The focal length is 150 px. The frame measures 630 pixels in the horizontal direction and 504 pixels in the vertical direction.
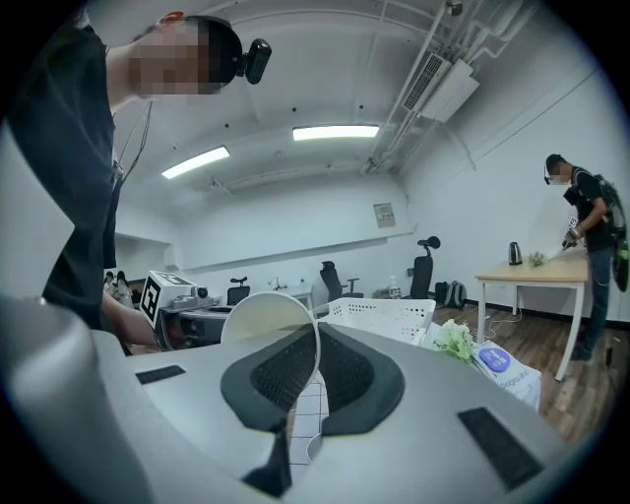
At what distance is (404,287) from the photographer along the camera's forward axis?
3064 mm

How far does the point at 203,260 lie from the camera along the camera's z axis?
2.950 m

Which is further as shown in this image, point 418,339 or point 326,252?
point 326,252

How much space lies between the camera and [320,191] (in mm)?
3157

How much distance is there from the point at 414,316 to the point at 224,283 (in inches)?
139.68

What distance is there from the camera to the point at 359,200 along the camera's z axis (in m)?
3.172

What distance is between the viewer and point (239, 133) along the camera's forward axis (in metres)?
1.800

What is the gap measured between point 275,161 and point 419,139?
2.912m

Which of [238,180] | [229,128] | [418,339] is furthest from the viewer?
[238,180]

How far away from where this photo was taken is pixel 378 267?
3.102 metres

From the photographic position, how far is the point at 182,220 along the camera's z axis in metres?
2.991

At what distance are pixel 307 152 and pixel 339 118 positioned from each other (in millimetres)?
905

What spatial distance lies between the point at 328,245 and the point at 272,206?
1491 millimetres

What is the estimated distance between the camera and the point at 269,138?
2.001m

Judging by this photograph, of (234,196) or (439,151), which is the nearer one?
(439,151)

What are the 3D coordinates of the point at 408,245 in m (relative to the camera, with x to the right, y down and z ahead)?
(2.136, -0.142, 3.142)

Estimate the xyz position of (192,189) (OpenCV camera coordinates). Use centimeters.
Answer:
(-280.3, -141.1, 264.6)
